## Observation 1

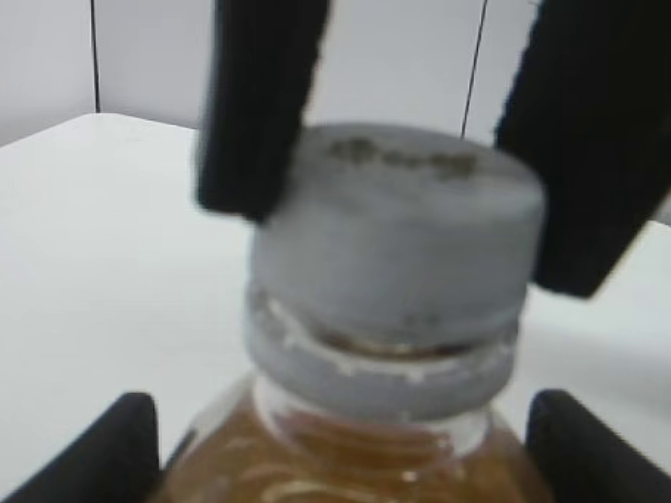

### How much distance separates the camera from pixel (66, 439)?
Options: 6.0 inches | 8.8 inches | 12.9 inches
12.9 inches

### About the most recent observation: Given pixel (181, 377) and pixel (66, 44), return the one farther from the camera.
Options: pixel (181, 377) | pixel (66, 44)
pixel (66, 44)

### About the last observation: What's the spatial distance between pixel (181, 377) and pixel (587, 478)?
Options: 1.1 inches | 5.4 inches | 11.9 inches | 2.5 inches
11.9 inches

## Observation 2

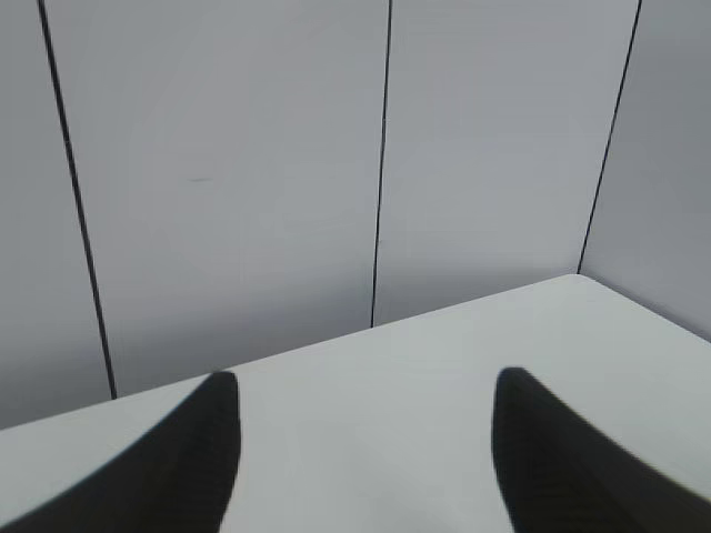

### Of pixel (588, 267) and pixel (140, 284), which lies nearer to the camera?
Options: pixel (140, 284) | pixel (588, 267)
pixel (140, 284)

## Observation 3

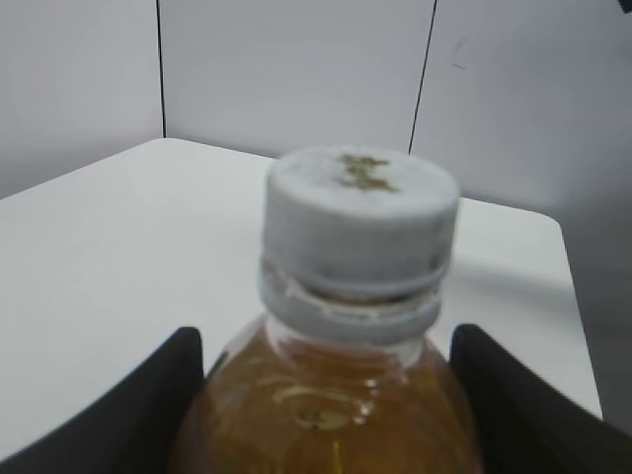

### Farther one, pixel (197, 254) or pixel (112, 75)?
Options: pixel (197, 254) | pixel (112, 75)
pixel (112, 75)

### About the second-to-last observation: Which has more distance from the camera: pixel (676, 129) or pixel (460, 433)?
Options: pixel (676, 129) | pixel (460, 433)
pixel (676, 129)

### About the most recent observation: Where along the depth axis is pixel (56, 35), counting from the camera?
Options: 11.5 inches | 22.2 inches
22.2 inches

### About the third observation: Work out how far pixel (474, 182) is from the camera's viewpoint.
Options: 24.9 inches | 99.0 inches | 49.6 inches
24.9 inches

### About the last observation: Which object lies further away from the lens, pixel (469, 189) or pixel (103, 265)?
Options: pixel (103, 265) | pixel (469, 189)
pixel (469, 189)

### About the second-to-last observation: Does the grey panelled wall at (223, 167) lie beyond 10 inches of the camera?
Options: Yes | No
Yes

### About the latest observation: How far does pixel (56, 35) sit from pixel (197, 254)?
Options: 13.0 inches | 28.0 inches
13.0 inches

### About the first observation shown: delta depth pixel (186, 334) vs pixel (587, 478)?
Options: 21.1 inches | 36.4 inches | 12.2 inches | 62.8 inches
12.2 inches

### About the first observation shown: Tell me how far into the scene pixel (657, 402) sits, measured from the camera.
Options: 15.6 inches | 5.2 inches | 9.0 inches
15.6 inches

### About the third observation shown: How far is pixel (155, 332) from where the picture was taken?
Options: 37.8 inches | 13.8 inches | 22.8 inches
13.8 inches

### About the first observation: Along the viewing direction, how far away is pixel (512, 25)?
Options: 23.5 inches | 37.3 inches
23.5 inches

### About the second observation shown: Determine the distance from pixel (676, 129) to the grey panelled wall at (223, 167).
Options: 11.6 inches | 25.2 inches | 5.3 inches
25.2 inches

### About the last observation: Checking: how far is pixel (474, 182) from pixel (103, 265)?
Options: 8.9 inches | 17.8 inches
17.8 inches

